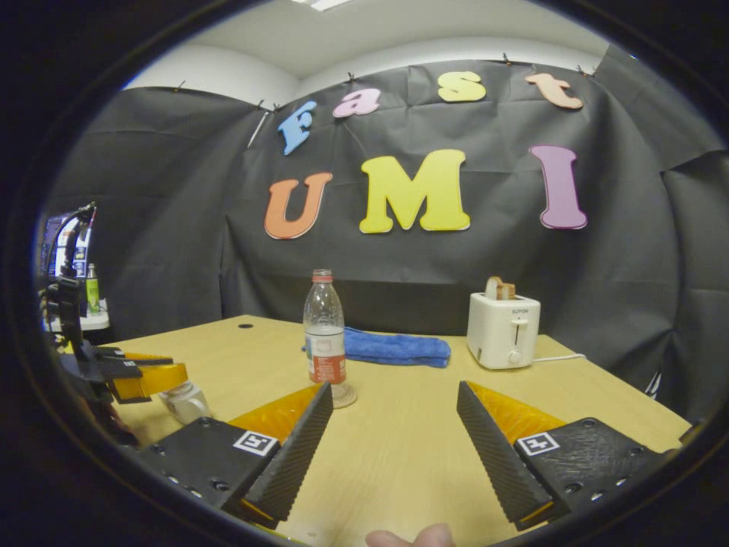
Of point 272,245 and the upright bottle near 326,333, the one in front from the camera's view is the upright bottle near 326,333.
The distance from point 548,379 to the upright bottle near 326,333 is 43.3 centimetres.
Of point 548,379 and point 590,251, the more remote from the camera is point 590,251.
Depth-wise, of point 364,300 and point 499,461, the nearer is point 499,461.
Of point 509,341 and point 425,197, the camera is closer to point 509,341.
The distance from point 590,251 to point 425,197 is 55.6 centimetres.
